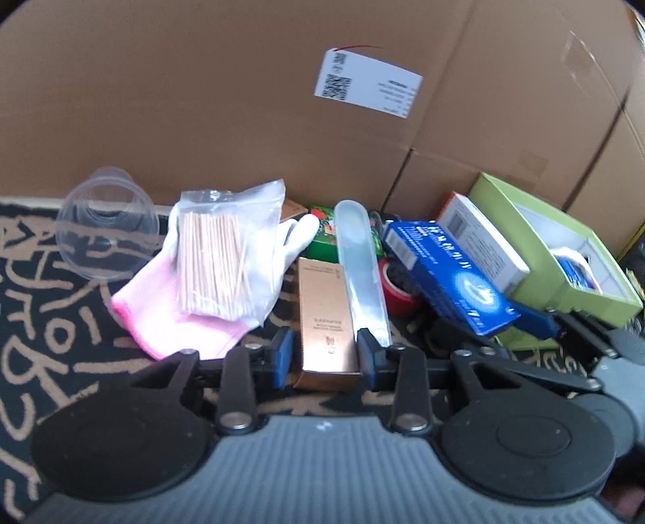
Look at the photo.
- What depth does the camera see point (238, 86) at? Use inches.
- 7.0 in
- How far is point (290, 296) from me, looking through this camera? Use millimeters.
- 195 mm
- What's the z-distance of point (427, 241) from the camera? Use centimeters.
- 21.1 cm
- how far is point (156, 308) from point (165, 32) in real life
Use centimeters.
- 17.8 cm
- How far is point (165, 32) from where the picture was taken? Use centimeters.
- 13.4 cm
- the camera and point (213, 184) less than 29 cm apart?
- yes
